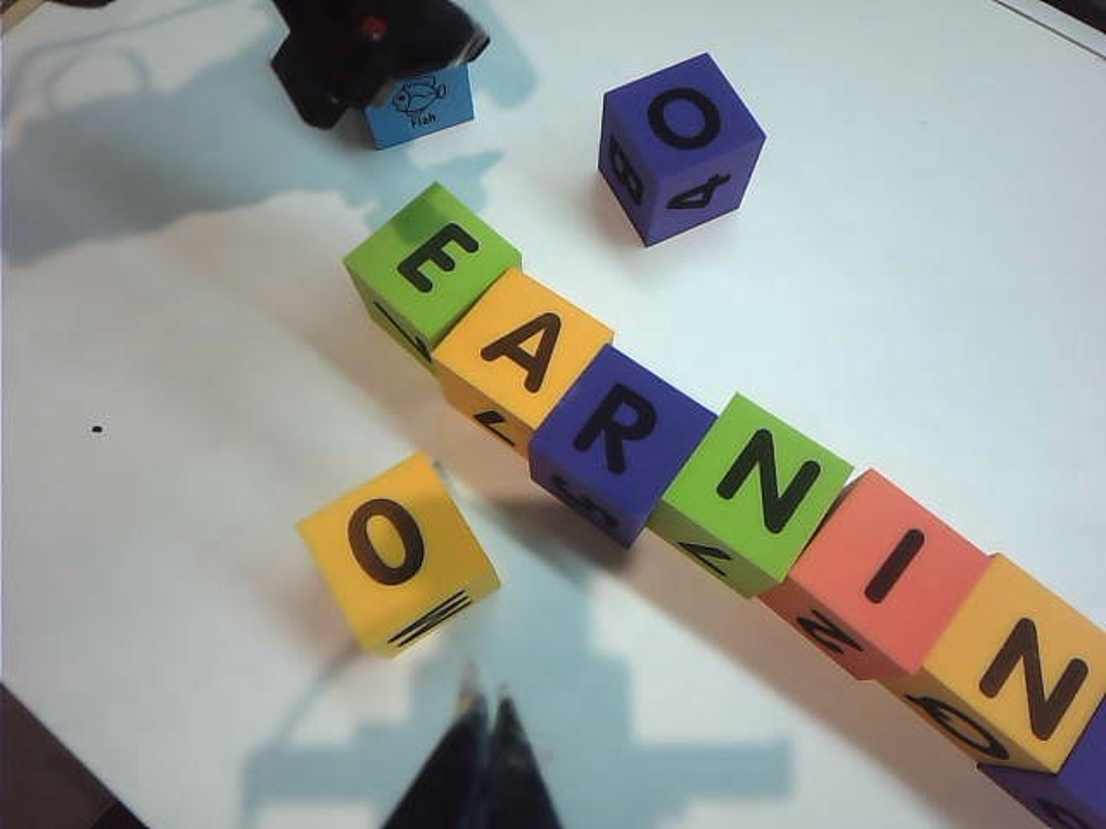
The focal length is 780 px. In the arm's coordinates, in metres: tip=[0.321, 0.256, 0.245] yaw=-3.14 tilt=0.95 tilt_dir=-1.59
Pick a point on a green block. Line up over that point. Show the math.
Green block: at (750, 496)
Spot straight below the gripper: (528, 738)
Gap right in the image ≈ 0.068 m
Gap up in the image ≈ 0.070 m
Image right, in the arm's axes = (cos(yaw), sin(yaw)) = (cos(-3.14), sin(-3.14)) = (-1.000, -0.002)
Image up, in the arm's axes = (-sin(yaw), cos(yaw)) = (0.002, -1.000)
Move = gap right × image right + gap up × image up = 0.068 × (-1.000, -0.002) + 0.070 × (0.002, -1.000) = (-0.068, -0.070) m
Target = tip + move = (0.321, 0.256) + (-0.068, -0.070) = (0.253, 0.186) m
Length of the move = √((-0.068)² + (-0.070)²) = 0.098 m
Lined up before the move (within 0.02 m)? 0.098 ≥ 0.02, so no
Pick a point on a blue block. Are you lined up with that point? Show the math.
Blue block: at (424, 104)
Spot straight below the gripper: (528, 738)
Gap right in the image ≈ -0.058 m
Gap up in the image ≈ 0.268 m
Image right, in the arm's axes = (cos(yaw), sin(yaw)) = (cos(-3.14), sin(-3.14)) = (-1.000, -0.002)
Image up, in the arm's axes = (-sin(yaw), cos(yaw)) = (0.002, -1.000)
Move = gap right × image right + gap up × image up = -0.058 × (-1.000, -0.002) + 0.268 × (0.002, -1.000) = (0.059, -0.268) m
Target = tip + move = (0.321, 0.256) + (0.059, -0.268) = (0.380, -0.012) m
Length of the move = √(0.059² + (-0.268)²) = 0.274 m
Lined up (within 0.02 m)? 0.274 ≥ 0.02, so no
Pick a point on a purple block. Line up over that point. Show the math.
Purple block: at (681, 142)
Spot straight below the gripper: (528, 738)
Gap right in the image ≈ 0.055 m
Gap up in the image ≈ 0.224 m
Image right, in the arm's axes = (cos(yaw), sin(yaw)) = (cos(-3.14), sin(-3.14)) = (-1.000, -0.002)
Image up, in the arm's axes = (-sin(yaw), cos(yaw)) = (0.002, -1.000)
Move = gap right × image right + gap up × image up = 0.055 × (-1.000, -0.002) + 0.224 × (0.002, -1.000) = (-0.055, -0.224) m
Target = tip + move = (0.321, 0.256) + (-0.055, -0.224) = (0.266, 0.032) m
Length of the move = √((-0.055)² + (-0.224)²) = 0.231 m
Lined up before the move (within 0.02 m)? 0.231 ≥ 0.02, so no
